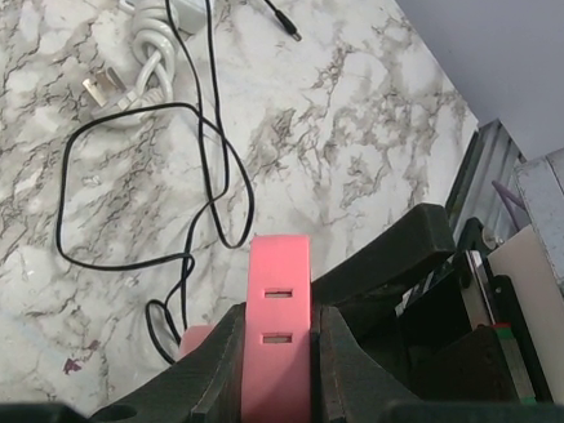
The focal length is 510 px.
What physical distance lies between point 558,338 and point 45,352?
256 millimetres

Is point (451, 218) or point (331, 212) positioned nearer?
point (331, 212)

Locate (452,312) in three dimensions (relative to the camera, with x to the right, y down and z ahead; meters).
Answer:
(0.065, 0.039, 0.188)

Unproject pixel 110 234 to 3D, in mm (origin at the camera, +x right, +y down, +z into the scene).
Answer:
(-108, 15, 326)

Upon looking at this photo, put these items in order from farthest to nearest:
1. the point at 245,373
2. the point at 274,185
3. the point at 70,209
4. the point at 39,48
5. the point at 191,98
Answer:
the point at 274,185, the point at 191,98, the point at 39,48, the point at 70,209, the point at 245,373

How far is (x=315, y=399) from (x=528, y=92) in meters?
0.70

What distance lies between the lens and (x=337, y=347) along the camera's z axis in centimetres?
10.6

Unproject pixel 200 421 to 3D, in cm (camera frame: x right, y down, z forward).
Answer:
(-1.2, 3.1, 7.4)

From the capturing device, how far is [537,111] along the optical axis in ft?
2.31

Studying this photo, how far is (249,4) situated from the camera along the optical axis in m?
0.48

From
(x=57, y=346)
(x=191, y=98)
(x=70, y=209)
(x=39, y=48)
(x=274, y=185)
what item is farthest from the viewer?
(x=274, y=185)

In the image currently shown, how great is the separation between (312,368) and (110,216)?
0.807 feet

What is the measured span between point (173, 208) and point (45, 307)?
0.11 meters

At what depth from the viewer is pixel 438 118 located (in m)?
0.65

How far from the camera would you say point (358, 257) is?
198 mm

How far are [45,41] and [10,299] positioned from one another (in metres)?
0.17

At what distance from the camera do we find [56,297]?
293 millimetres

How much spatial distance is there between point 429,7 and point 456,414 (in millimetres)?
730

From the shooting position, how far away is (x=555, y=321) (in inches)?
5.86

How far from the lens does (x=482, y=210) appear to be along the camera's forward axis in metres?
0.64

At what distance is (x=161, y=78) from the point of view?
0.37m
